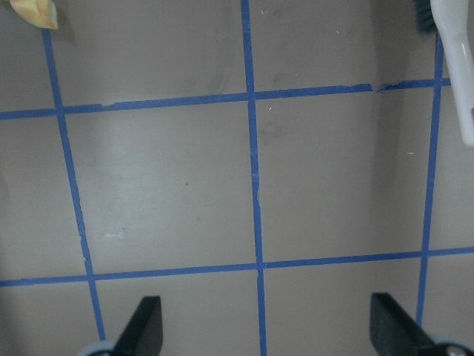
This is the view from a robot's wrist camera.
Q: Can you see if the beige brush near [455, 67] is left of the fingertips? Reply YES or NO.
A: NO.
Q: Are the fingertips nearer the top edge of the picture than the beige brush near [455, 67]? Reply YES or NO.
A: NO.
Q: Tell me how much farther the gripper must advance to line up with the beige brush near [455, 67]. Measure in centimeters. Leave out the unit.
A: 22.0
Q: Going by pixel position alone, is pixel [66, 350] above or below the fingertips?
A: Below.
